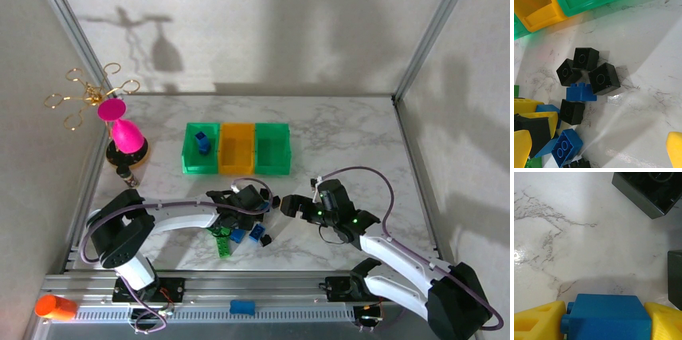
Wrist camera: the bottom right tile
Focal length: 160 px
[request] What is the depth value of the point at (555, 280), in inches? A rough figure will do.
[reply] 4
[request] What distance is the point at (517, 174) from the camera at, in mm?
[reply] 96
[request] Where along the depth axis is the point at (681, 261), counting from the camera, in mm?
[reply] 79
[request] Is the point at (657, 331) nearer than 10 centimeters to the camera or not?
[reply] yes
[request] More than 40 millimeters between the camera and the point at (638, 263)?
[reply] yes
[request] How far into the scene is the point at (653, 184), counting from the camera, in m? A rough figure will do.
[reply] 0.07
